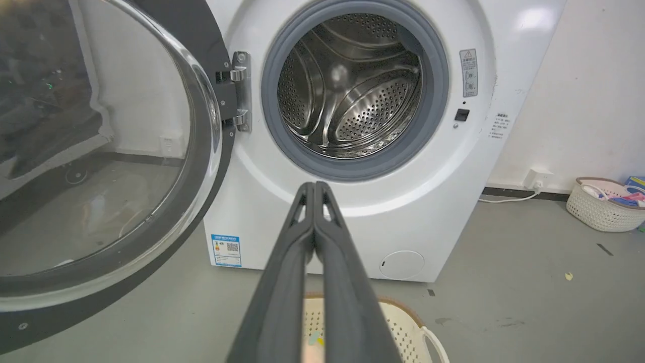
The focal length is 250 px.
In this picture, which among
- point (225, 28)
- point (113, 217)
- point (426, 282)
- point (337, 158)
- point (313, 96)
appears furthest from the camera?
point (313, 96)

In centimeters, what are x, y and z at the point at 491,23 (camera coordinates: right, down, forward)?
(26.9, -23.8, 36.3)

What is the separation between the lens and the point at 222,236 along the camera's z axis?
23.20 inches

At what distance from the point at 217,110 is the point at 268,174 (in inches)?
9.97

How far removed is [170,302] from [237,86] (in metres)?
0.525

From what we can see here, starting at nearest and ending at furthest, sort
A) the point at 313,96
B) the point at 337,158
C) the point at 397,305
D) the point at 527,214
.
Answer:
the point at 397,305 → the point at 337,158 → the point at 313,96 → the point at 527,214

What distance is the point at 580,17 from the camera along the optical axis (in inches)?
30.20

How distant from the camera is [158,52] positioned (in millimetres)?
269

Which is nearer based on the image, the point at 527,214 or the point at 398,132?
the point at 398,132

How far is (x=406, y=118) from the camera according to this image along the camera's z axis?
50.6cm

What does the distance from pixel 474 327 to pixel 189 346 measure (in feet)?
2.168

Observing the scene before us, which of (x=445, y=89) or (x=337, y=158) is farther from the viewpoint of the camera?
(x=337, y=158)

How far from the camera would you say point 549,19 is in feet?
1.162

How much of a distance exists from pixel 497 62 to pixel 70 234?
0.641m

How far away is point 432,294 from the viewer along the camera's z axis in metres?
0.666

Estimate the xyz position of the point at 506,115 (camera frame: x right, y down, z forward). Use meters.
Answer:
(0.341, -0.110, 0.429)

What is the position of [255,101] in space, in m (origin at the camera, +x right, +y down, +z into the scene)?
(-0.114, -0.139, 0.451)

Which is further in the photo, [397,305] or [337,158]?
[337,158]

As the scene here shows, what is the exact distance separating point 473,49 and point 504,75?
2.69 inches

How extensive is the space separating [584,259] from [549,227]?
6.96 inches

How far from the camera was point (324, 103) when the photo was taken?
810 mm

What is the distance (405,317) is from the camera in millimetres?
456

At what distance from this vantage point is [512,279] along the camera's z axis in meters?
0.727
